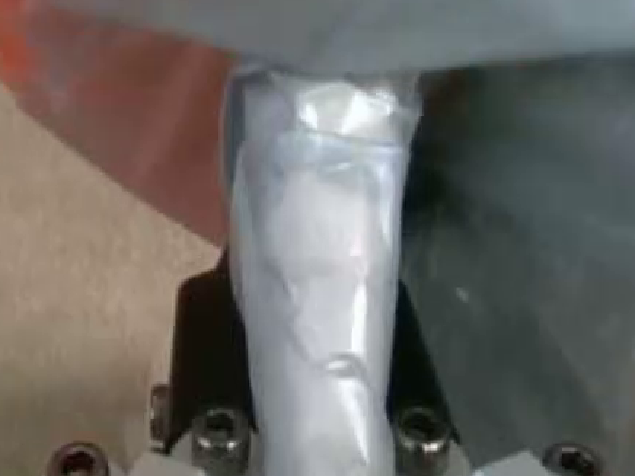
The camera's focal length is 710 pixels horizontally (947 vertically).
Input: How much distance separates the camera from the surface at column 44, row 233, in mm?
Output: 419 mm.
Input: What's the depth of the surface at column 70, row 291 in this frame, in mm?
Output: 412 mm.
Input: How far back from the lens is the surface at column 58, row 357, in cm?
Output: 39.6 cm.
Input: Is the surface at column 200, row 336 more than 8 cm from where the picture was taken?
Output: Yes.
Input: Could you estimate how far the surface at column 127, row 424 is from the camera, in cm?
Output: 39.2 cm.
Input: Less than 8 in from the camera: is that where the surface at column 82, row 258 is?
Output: No.
